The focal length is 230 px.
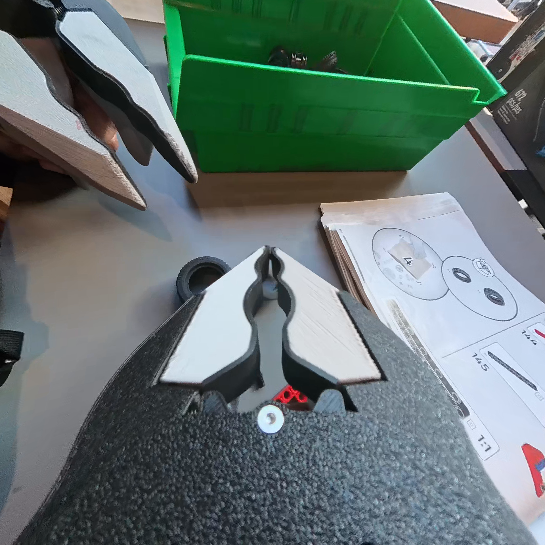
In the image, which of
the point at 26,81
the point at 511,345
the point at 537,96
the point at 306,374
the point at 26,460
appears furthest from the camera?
the point at 537,96

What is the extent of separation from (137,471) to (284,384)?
0.14 meters

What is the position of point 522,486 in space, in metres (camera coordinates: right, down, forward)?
(0.146, 0.125, 0.134)

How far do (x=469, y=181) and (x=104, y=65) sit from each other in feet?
1.36

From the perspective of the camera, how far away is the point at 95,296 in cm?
17.1

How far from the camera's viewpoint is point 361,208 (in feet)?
0.84

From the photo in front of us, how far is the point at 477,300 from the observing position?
216 mm

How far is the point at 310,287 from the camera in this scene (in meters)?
0.10

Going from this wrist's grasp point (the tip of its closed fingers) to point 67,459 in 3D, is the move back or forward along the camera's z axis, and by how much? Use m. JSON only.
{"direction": "back", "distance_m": 0.020}

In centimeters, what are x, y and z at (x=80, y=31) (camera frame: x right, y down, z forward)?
(-9.9, -12.3, 11.7)

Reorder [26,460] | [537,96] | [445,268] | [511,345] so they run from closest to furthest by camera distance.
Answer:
[26,460] < [511,345] < [445,268] < [537,96]

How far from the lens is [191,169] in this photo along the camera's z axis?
0.13m

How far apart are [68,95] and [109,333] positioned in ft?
0.52

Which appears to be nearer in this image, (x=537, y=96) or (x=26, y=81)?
(x=26, y=81)

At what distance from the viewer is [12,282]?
0.537 feet

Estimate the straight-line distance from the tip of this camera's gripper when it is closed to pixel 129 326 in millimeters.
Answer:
118

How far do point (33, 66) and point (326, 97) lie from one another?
0.17 meters

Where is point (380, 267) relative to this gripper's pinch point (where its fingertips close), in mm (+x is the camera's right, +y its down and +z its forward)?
(100, 9, 58)

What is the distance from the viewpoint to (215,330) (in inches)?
3.09

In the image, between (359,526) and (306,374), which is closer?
(359,526)

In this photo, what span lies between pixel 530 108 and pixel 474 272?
339 millimetres

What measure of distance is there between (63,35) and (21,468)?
23.2cm

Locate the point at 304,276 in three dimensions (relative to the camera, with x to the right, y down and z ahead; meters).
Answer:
(0.015, 0.002, 0.107)

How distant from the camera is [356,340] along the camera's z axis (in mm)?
75

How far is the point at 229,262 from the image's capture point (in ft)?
0.67

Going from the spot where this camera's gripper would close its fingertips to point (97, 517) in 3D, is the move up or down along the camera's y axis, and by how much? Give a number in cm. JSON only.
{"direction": "down", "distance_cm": 5.5}

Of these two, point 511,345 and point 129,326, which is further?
point 511,345
